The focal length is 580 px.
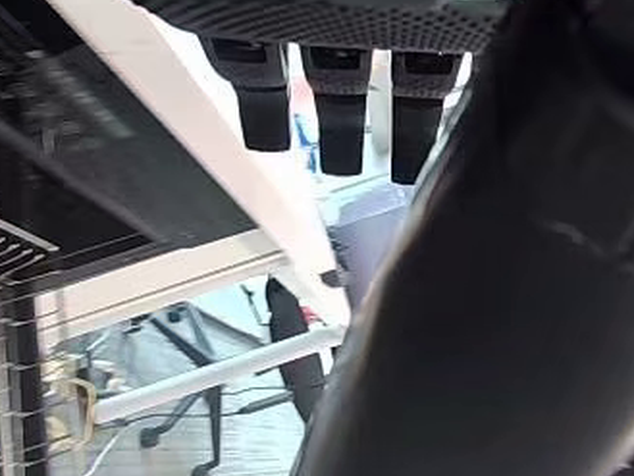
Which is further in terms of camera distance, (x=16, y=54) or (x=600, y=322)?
(x=16, y=54)

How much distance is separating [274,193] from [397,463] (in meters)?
0.525

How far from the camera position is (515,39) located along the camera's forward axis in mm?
53

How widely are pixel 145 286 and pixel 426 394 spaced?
847 millimetres

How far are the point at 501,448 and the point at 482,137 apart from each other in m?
0.035

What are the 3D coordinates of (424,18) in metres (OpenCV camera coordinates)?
(0.014, -0.029, 0.073)

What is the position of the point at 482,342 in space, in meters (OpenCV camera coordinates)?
(0.017, 0.011, 0.060)

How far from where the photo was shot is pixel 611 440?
63mm

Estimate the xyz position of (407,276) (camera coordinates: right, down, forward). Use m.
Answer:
(0.010, 0.004, 0.064)

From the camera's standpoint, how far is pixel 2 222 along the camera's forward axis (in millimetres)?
620

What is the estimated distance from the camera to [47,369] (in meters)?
0.759

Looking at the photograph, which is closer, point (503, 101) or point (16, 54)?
point (503, 101)

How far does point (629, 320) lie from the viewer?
2.14 inches

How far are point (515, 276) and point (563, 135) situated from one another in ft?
0.049

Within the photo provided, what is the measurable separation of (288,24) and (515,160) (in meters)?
0.044

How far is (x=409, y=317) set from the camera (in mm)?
64

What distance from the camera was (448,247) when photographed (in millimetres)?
59

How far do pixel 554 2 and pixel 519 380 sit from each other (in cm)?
3.9

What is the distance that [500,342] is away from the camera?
0.059m

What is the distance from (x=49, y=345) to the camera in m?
0.773
